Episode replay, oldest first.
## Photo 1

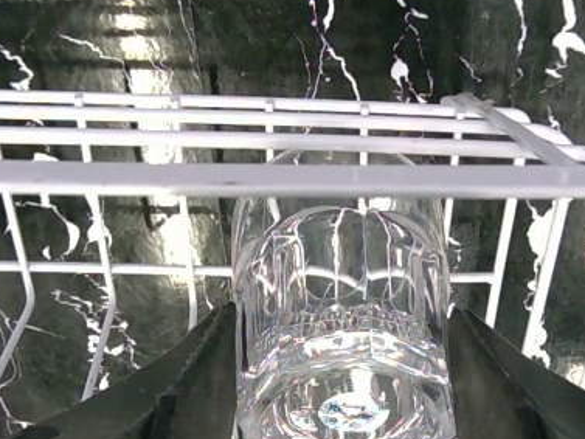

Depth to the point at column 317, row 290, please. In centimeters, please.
13.3

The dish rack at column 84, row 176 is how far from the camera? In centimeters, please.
10.5

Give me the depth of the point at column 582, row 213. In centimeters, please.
22.4

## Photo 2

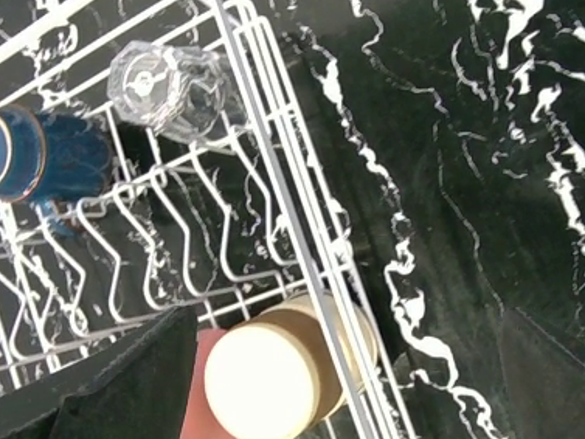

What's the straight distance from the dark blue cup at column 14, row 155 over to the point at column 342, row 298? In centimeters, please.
22.5

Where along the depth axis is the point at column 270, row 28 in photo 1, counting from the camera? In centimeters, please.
20.3

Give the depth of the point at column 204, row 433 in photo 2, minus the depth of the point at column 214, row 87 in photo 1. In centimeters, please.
13.6

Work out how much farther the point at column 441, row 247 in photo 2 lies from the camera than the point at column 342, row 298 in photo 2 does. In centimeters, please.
5.9

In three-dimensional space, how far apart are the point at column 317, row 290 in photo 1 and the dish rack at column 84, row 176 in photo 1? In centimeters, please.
5.4

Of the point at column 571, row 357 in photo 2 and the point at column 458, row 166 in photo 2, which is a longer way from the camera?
point at column 458, row 166 in photo 2

